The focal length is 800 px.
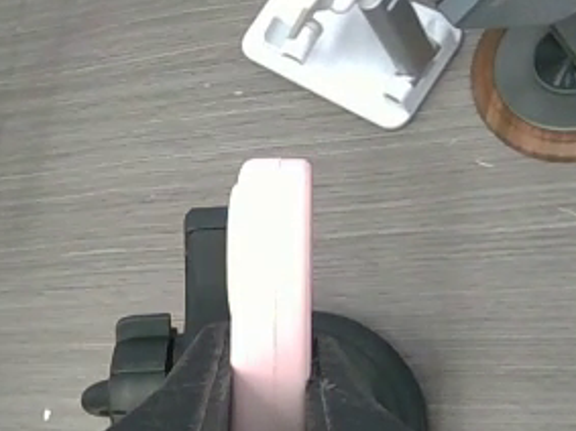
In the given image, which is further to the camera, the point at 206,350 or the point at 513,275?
the point at 513,275

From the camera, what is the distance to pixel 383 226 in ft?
1.286

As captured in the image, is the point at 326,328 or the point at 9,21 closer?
the point at 326,328

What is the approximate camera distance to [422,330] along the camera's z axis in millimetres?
370

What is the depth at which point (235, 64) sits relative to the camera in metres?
0.453

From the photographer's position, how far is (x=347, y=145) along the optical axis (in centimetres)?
41.3

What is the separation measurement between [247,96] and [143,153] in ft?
0.224

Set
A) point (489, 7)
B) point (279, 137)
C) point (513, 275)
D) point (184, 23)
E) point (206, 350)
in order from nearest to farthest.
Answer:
point (206, 350)
point (489, 7)
point (513, 275)
point (279, 137)
point (184, 23)

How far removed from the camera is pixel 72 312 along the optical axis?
0.441 meters

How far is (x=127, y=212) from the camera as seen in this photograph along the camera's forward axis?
1.470 ft

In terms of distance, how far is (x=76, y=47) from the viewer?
1.638 ft

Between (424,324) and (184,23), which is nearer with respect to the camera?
(424,324)

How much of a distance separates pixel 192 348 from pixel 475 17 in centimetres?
25.7

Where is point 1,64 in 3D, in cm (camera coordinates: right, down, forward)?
(-18.6, -9.8, 51.8)

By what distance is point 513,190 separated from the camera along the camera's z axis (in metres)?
0.375

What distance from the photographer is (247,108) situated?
0.441 m

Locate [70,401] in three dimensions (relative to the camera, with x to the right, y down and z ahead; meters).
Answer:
(-0.117, 0.100, 0.424)

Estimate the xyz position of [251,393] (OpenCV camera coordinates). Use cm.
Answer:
(-0.5, 2.5, 11.3)

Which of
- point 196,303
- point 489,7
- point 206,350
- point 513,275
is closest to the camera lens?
point 206,350

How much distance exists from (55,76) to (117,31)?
0.157 feet

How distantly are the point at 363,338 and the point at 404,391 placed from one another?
3.1cm

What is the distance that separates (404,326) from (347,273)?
0.039 meters

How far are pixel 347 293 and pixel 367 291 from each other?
10mm
